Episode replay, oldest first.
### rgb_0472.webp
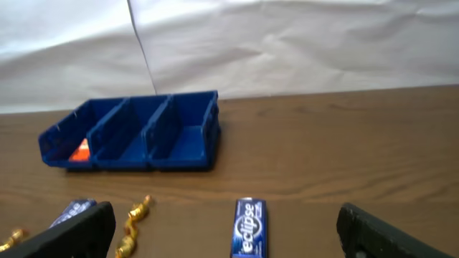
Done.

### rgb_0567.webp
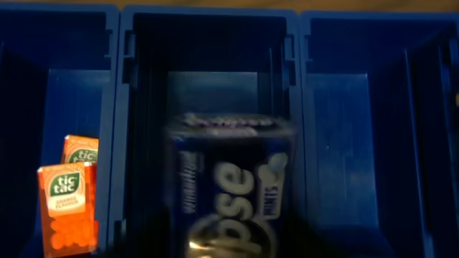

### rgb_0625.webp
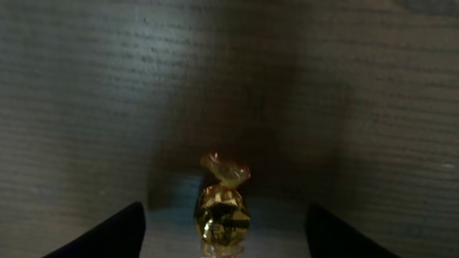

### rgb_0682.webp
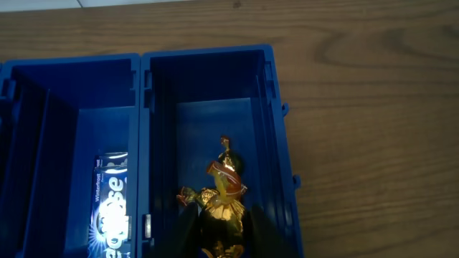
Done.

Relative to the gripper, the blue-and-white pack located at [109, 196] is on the left.
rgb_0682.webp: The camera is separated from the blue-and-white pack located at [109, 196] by 18 cm.
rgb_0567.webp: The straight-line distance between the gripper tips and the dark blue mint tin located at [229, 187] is 2 cm.
